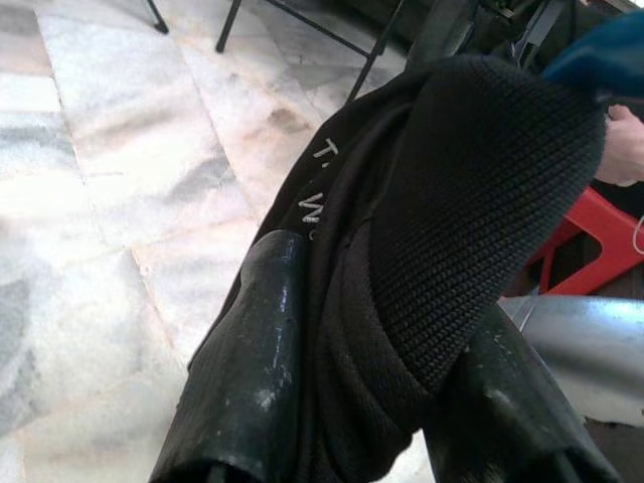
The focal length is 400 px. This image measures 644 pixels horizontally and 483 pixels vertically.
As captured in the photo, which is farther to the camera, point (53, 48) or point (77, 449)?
point (53, 48)

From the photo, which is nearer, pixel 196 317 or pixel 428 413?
pixel 428 413

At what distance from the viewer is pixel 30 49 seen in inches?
36.97

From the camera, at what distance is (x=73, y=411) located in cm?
64.0

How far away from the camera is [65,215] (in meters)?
0.784

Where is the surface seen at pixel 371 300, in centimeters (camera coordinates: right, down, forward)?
(0.7, 0.9, 6.2)

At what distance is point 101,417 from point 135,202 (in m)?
0.418

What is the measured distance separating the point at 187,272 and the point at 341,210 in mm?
786

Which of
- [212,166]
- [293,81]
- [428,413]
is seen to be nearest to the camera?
[428,413]

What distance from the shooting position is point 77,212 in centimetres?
79.5

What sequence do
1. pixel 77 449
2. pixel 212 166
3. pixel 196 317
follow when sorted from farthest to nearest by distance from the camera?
pixel 212 166 > pixel 196 317 > pixel 77 449

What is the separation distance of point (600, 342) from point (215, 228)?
2.439 ft

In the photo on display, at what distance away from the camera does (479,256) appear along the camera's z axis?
0.057 m

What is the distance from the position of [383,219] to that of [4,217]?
90.6 cm

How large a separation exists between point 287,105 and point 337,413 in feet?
3.827

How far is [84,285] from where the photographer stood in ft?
2.408

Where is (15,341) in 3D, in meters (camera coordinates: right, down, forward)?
(-0.504, 0.162, 0.655)

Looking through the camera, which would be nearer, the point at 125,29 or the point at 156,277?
the point at 156,277

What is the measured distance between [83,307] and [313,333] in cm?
78.3

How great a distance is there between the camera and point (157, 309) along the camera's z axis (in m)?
0.759

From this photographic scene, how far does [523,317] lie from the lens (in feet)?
1.100

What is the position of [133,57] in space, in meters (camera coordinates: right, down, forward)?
(-0.491, -0.479, 1.035)

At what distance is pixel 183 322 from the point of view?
76.4 cm
